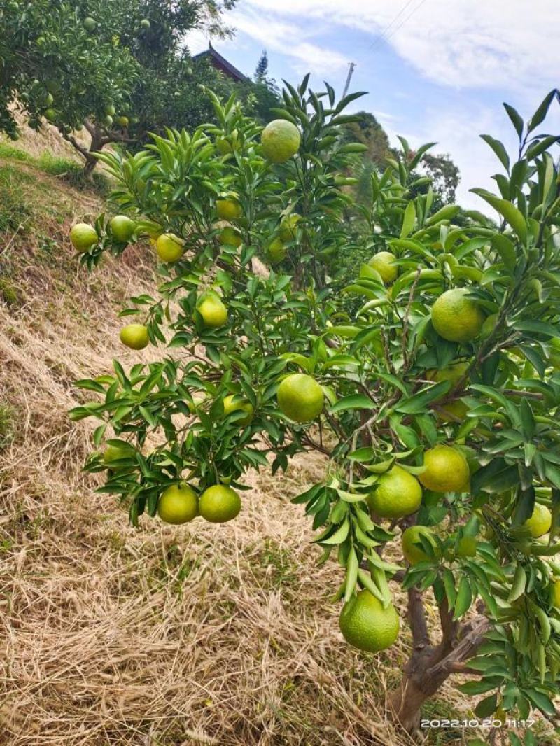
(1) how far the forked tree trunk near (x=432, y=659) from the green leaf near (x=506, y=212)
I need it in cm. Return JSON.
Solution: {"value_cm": 91}
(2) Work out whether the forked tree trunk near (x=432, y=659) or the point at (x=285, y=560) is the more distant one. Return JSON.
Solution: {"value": "point at (x=285, y=560)"}
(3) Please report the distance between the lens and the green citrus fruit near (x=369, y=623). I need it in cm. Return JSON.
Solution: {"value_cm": 77}
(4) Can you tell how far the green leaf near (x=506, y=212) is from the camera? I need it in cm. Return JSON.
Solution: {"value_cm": 71}
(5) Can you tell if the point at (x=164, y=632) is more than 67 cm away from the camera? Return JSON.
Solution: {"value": true}
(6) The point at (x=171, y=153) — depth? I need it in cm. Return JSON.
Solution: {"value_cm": 104}
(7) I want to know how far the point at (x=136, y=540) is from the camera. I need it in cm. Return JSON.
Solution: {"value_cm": 174}
